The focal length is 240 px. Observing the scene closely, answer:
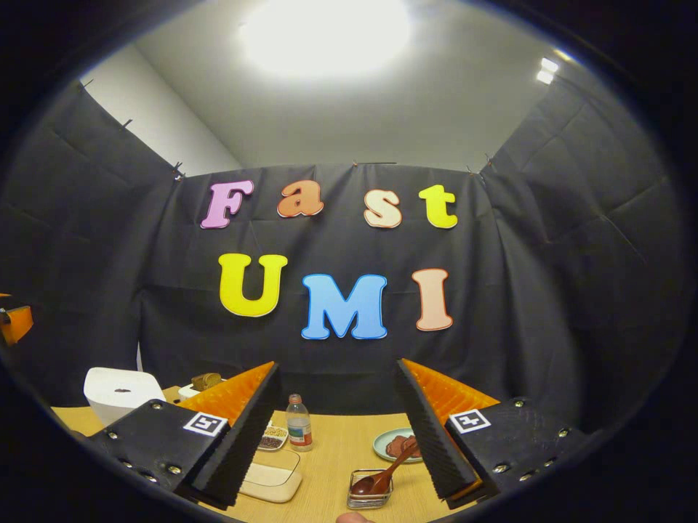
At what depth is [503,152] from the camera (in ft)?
2.809

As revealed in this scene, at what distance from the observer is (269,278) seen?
41.03 inches

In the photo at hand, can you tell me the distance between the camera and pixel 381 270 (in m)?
1.073

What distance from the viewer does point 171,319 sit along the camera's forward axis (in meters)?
0.918

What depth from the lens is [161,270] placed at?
1008 mm

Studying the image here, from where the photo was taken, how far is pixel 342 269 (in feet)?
3.517

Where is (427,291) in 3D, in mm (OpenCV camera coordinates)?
(361, 156, 1026)

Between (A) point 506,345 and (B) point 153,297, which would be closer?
(A) point 506,345

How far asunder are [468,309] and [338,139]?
2706mm

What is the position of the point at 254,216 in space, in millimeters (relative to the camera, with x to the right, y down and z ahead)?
(-509, -280, 1165)

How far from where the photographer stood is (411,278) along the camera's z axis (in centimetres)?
105.6

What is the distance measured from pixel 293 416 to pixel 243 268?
81.1 cm

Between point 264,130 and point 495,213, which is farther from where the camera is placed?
point 264,130

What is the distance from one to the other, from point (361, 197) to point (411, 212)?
11.16 inches

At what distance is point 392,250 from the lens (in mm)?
1106

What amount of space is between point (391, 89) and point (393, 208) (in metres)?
1.797

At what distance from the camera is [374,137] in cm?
256.5

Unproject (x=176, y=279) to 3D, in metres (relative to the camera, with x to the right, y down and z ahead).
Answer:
(-0.924, 0.108, 1.000)

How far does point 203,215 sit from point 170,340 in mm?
832

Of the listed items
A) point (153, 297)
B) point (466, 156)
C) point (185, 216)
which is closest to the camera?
point (153, 297)

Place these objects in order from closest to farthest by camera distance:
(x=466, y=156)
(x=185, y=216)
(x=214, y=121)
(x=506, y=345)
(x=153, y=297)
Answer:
1. (x=506, y=345)
2. (x=153, y=297)
3. (x=185, y=216)
4. (x=214, y=121)
5. (x=466, y=156)

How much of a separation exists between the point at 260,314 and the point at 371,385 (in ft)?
2.022

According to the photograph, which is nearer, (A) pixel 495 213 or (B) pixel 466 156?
(A) pixel 495 213
